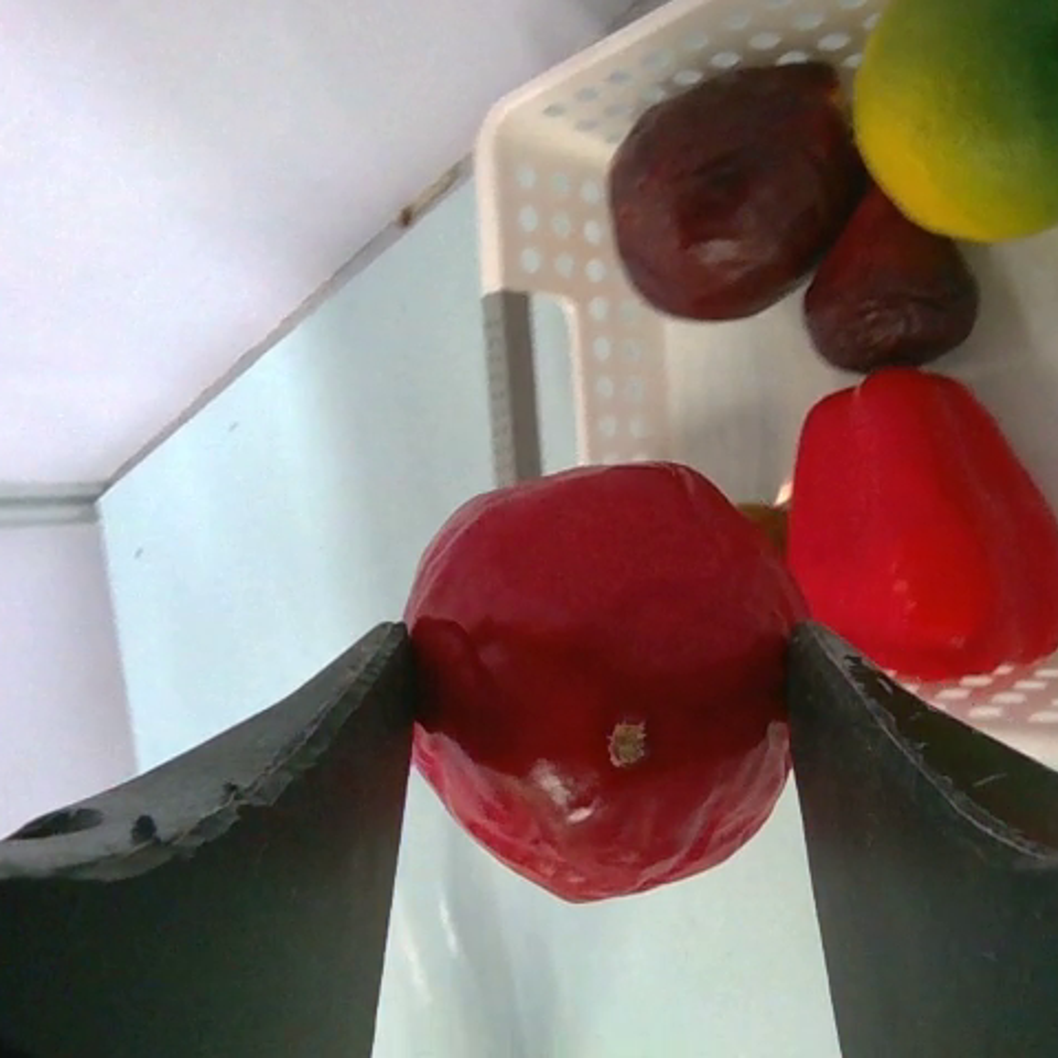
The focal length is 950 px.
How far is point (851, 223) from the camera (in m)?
0.29
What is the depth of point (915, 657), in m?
0.24
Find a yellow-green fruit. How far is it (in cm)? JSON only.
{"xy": [995, 111], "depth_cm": 23.1}
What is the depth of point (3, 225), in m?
0.42
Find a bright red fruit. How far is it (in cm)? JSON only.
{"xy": [929, 556], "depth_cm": 24.2}
